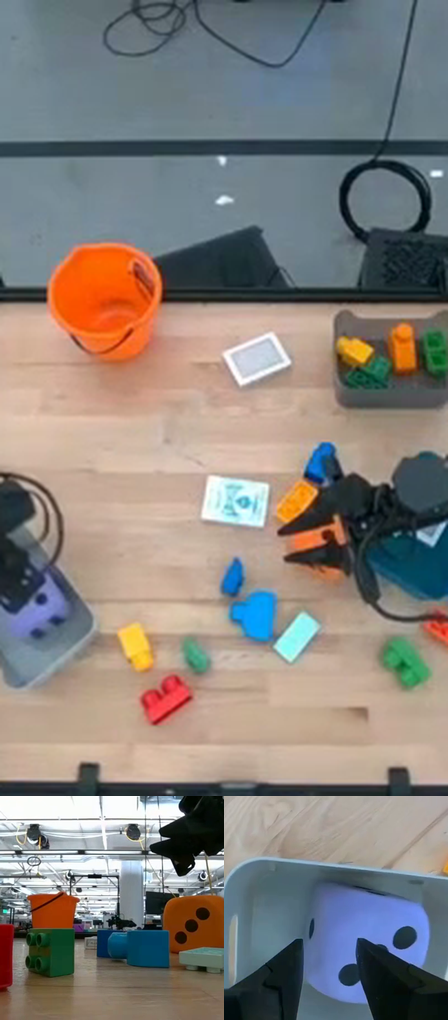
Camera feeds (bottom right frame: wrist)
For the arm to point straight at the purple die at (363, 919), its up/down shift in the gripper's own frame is 0.3 in up.
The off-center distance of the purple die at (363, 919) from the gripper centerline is 0.9 in right.
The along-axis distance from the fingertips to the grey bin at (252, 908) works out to 3.5 in.
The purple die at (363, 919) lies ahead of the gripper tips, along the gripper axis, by 0.7 in.
